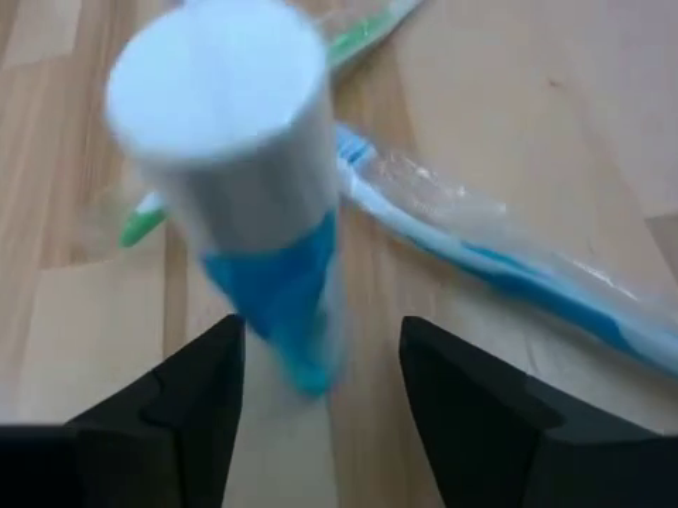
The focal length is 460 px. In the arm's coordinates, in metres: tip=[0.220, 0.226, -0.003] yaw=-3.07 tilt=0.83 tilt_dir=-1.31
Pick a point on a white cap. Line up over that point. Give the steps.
White cap: at (239, 225)
Where the gripper would land: (326, 334)
Error right in the image: about -0.001 m
Error up in the image: about -0.006 m (measured in the arm's xy plane; from this camera angle, the point appears above the landing spot)
Image right, in the arm's axes = (cos(yaw), sin(yaw)) = (cos(-3.07), sin(-3.07)) = (-0.997, -0.072)
Image up, in the arm's axes = (-sin(yaw), cos(yaw)) = (0.072, -0.997)
Move = error right * image right + error up * image up = -0.001 * (-0.997, -0.072) + (-0.006) * (0.072, -0.997) = (0.001, 0.006) m
Goal = tip + move = (0.220, 0.226) + (0.001, 0.006) = (0.221, 0.232) m
Length of the move = sqrt(0.001^2 + 0.006^2) = 0.006 m
Lined up to begin with (within 0.02 m)? 0.006 < 0.02, so yes
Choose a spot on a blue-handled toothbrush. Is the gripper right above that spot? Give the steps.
Blue-handled toothbrush: at (534, 288)
Where the gripper would land: (326, 334)
Error right in the image: about 0.050 m
Error up in the image: about 0.009 m
Image right, in the arm's axes = (cos(yaw), sin(yaw)) = (cos(-3.07), sin(-3.07)) = (-0.997, -0.072)
Image up, in the arm's axes = (-sin(yaw), cos(yaw)) = (0.072, -0.997)
Move = error right * image right + error up * image up = 0.050 * (-0.997, -0.072) + 0.009 * (0.072, -0.997) = (-0.049, -0.013) m
Goal = tip + move = (0.220, 0.226) + (-0.049, -0.013) = (0.171, 0.213) m
Length of the move = sqrt((-0.049)^2 + (-0.013)^2) = 0.051 m
Lined up (within 0.02 m)? 0.051 >= 0.02, so no
